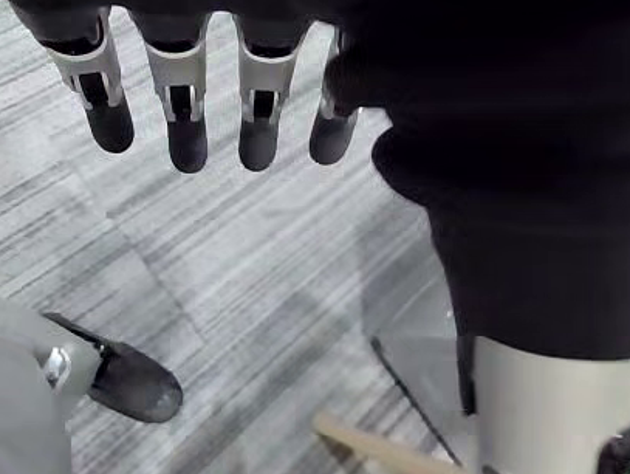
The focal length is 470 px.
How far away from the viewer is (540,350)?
0.08 m

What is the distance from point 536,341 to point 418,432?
26.88 inches

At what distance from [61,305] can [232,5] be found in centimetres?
54.7

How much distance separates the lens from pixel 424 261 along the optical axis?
0.76 m

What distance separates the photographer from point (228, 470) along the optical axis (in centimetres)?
58.2

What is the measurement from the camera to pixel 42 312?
51.8 cm

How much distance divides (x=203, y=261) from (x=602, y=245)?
585 millimetres

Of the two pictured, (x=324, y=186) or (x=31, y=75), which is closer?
(x=31, y=75)

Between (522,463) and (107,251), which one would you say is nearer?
(522,463)

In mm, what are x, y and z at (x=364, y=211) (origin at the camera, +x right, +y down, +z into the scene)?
(75, -38, 730)

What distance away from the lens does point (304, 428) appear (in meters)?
0.63

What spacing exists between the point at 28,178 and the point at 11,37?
0.17 metres

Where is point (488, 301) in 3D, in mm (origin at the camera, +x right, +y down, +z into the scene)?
(27, 10, 77)

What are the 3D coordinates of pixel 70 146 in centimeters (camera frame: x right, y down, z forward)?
(-29.3, -10.8, 54.8)

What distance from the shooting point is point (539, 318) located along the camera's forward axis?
0.07 m

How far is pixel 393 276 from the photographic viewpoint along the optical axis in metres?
0.73

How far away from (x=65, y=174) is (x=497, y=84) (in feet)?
1.92

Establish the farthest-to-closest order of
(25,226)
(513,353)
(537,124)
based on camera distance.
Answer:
(25,226) > (513,353) > (537,124)

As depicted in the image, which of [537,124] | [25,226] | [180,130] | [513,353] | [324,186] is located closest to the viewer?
[537,124]

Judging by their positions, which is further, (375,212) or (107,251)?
(375,212)

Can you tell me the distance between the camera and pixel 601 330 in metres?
0.07

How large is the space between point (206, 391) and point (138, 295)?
0.15 metres

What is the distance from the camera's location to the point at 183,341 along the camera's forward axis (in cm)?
58.8
